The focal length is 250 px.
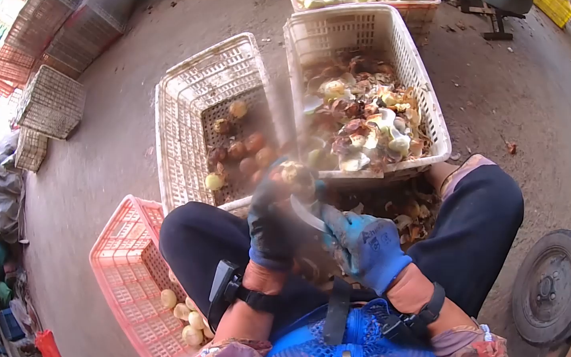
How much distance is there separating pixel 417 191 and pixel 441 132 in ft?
0.89

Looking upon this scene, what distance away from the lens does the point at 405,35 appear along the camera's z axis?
1.698 ft

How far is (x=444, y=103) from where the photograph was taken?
27.96 inches

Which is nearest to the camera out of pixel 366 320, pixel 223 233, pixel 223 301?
pixel 366 320

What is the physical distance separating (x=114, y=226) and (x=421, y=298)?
82.8cm

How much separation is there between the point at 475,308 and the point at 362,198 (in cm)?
50.6

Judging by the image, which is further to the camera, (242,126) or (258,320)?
(242,126)

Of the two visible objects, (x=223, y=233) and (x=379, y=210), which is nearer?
(x=223, y=233)

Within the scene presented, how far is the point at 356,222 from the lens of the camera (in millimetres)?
307

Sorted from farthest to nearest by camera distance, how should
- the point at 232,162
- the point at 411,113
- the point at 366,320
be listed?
the point at 232,162 → the point at 411,113 → the point at 366,320

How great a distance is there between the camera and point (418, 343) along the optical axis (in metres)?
0.24

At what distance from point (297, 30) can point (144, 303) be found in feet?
3.47

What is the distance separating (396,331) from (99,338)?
1.37 metres

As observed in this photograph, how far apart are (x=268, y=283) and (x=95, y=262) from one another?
2.325 feet

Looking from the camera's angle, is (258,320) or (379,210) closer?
(258,320)

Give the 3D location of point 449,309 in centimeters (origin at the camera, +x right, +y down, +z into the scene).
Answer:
(22.4, 17.2, 24.1)

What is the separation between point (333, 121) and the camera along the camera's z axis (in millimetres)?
560

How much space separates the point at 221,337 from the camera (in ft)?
1.03

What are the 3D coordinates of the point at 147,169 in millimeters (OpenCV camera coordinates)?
(-595, -54, 940)

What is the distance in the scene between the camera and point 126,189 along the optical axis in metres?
0.96

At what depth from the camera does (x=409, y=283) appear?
27.0cm

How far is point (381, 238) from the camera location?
0.29 metres

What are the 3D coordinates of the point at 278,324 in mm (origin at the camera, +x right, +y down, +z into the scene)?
(-14, 237, 349)
